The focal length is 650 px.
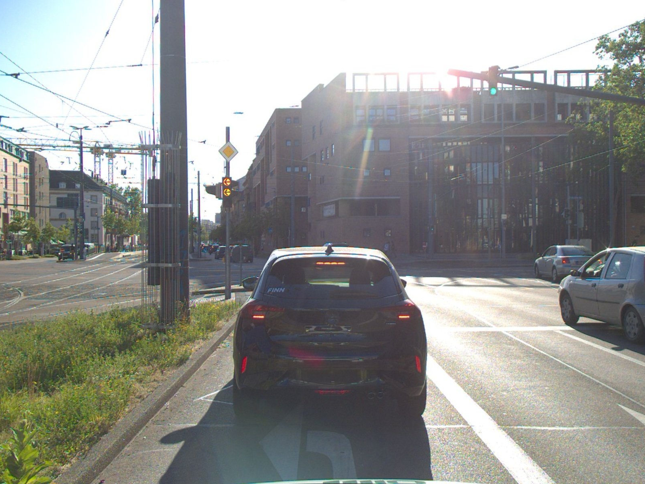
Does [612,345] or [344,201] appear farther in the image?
[344,201]

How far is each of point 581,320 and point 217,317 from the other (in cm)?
672

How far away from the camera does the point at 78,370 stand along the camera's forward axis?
7128 millimetres

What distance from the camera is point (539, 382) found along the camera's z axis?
7152mm

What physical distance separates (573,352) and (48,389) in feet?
22.4

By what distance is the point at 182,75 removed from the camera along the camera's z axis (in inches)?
430

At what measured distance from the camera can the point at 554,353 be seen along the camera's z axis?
9043mm

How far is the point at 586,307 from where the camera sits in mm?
11935

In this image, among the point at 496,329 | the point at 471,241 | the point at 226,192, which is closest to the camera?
the point at 496,329

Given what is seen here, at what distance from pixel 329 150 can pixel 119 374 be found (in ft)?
241

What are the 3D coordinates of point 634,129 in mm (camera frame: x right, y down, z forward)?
(19446, -6680, 40017)

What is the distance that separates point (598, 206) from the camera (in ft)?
237

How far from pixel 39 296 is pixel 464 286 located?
1455 centimetres

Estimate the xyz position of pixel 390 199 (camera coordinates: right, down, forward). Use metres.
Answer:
(7.94, -4.76, 75.46)

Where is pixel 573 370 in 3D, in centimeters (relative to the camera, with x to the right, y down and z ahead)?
(308, 151, 794)

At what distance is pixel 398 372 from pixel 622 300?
676cm

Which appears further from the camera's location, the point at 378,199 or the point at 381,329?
the point at 378,199

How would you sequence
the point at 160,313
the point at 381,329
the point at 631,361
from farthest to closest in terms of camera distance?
the point at 160,313
the point at 631,361
the point at 381,329

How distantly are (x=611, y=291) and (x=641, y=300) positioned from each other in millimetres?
967

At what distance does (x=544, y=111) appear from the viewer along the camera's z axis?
7383 centimetres

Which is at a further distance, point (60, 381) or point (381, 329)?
point (60, 381)

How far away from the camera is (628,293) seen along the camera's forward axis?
406 inches

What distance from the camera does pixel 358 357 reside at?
5.26 m
